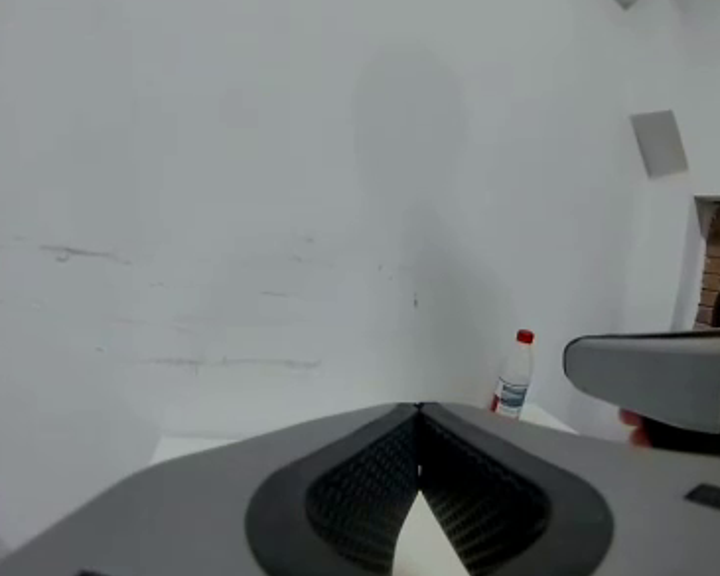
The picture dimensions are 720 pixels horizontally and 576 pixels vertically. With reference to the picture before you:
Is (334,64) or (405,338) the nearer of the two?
(334,64)

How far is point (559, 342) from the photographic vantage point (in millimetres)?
694

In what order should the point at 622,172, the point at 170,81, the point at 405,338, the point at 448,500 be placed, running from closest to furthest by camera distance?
the point at 448,500 < the point at 170,81 < the point at 405,338 < the point at 622,172

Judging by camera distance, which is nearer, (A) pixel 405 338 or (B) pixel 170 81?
(B) pixel 170 81

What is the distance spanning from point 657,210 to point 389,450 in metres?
1.16

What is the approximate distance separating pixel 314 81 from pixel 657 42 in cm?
130.0

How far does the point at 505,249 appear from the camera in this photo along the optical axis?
1.922ft

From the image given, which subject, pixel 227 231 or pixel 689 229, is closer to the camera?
pixel 227 231

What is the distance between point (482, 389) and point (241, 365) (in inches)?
19.93

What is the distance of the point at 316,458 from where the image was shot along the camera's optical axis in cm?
7.3

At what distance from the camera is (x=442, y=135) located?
49.8cm

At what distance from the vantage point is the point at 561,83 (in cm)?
54.2

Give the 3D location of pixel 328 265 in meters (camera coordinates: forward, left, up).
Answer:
(0.498, 0.053, 0.037)

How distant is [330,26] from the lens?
0.40 m

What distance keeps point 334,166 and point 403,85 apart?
0.20m

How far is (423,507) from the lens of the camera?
39.6cm

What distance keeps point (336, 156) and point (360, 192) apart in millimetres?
71

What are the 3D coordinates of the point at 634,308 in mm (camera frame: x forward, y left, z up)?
(751, -909, -100)

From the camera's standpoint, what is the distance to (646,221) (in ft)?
2.31

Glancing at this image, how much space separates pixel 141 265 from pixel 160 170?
144mm

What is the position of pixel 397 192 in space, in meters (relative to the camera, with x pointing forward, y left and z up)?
(0.501, -0.063, 0.168)

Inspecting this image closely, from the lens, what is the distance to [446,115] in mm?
490

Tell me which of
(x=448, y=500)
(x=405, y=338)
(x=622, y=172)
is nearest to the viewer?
(x=448, y=500)
